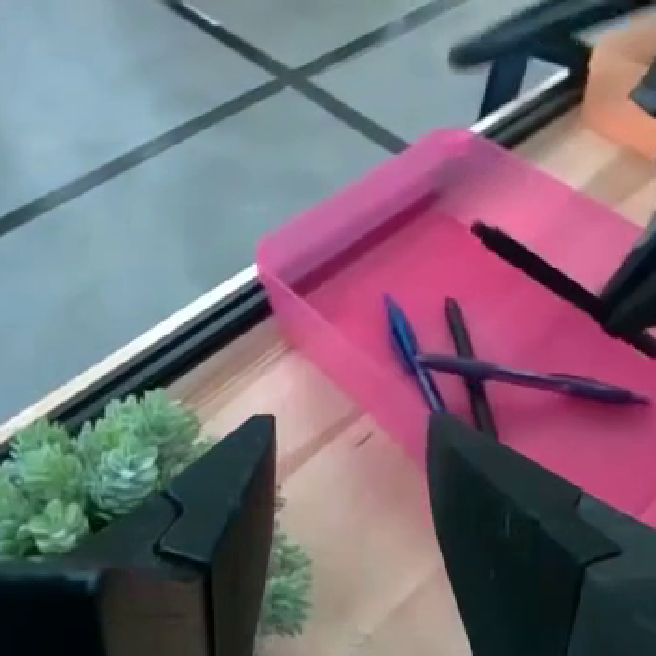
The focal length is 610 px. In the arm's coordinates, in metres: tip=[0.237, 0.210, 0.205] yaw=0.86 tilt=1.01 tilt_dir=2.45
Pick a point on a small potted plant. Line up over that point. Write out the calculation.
Small potted plant: pixel (81, 487)
Spot straight below the gripper: below the image
Gap right in the image ≈ -0.091 m
Gap up in the image ≈ 0.035 m
Image right, in the arm's axes = (cos(yaw), sin(yaw)) = (cos(0.86), sin(0.86)) = (0.652, 0.758)
Image up, in the arm's axes = (-sin(yaw), cos(yaw)) = (-0.758, 0.652)
Move = gap right * image right + gap up * image up = -0.091 * (0.652, 0.758) + 0.035 * (-0.758, 0.652) = (-0.086, -0.046) m
Target = tip + move = (0.237, 0.210) + (-0.086, -0.046) = (0.151, 0.164) m
Distance to move = sqrt((-0.086)^2 + (-0.046)^2) = 0.098 m
Lined up before moving (within 0.02 m)? 0.098 >= 0.02, so no
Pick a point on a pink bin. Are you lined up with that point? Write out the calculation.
Pink bin: pixel (340, 224)
Spot straight below the gripper: below the image
Gap right in the image ≈ 0.006 m
Gap up in the image ≈ 0.263 m
Image right, in the arm's axes = (cos(yaw), sin(yaw)) = (cos(0.86), sin(0.86)) = (0.652, 0.758)
Image up, in the arm's axes = (-sin(yaw), cos(yaw)) = (-0.758, 0.652)
Move = gap right * image right + gap up * image up = 0.006 * (0.652, 0.758) + 0.263 * (-0.758, 0.652) = (-0.195, 0.176) m
Target = tip + move = (0.237, 0.210) + (-0.195, 0.176) = (0.042, 0.386) m
Distance to move = sqrt((-0.195)^2 + 0.176^2) = 0.263 m
Lined up (within 0.02 m)? 0.263 >= 0.02, so no
